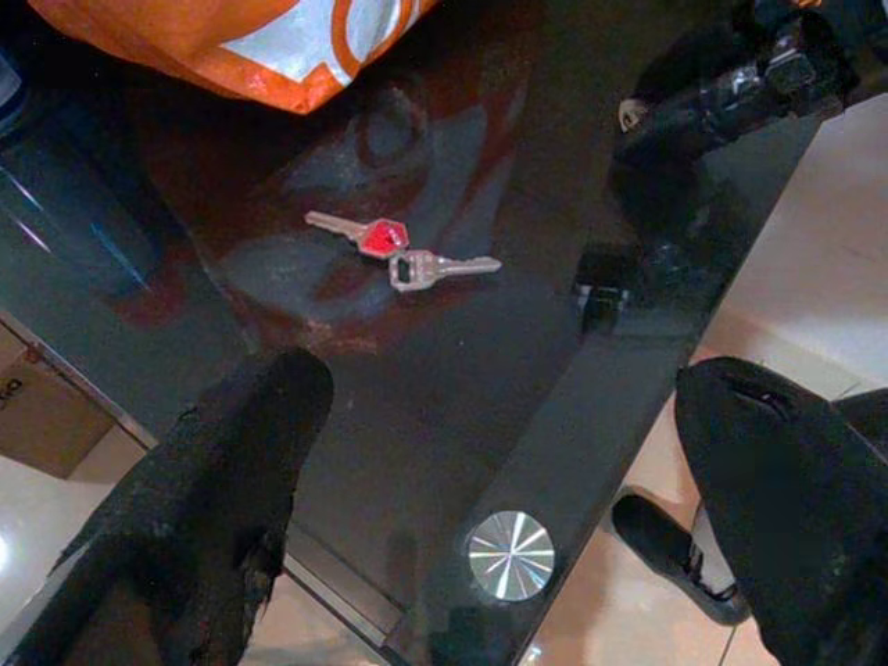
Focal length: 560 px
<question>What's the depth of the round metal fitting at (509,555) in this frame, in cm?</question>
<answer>approximately 19.3 centimetres</answer>
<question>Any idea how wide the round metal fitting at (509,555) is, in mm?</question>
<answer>approximately 31 millimetres</answer>
